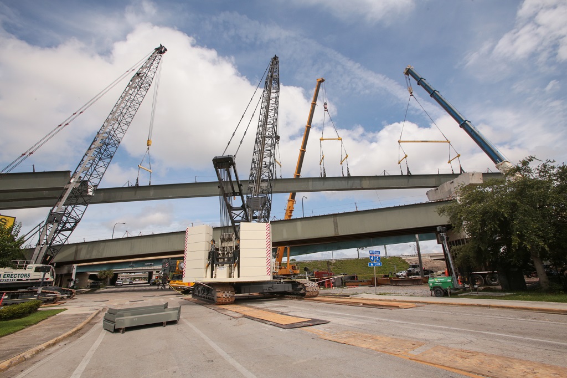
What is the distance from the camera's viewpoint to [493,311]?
11.4 metres

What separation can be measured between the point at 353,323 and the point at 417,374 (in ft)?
16.4

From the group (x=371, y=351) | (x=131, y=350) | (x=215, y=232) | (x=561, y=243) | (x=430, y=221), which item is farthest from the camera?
(x=215, y=232)

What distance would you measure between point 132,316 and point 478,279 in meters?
26.2

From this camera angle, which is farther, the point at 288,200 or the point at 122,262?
the point at 122,262

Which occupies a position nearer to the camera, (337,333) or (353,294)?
(337,333)

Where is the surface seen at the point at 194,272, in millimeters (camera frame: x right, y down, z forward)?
(-5286, 4989, 17172)

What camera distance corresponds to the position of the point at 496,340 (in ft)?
22.5

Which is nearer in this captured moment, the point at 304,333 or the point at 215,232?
the point at 304,333

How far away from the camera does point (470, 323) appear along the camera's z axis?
8.97 metres

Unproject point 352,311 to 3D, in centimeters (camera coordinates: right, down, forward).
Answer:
(304, 535, 1265)

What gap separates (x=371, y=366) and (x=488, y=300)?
1319 centimetres

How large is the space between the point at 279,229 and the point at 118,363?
27052 millimetres

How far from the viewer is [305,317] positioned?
35.8 feet

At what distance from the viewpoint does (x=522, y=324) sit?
8.77m

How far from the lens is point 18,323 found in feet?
37.2

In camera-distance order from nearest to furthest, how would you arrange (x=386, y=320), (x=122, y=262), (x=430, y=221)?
(x=386, y=320), (x=430, y=221), (x=122, y=262)

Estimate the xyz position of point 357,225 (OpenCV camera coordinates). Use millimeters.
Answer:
(7877, 3924, 30766)

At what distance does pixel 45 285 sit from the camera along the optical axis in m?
24.4

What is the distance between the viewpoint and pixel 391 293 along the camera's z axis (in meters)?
21.4

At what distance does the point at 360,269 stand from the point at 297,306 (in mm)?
65560

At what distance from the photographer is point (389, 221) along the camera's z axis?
98.7 feet

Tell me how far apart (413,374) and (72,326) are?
39.0 feet
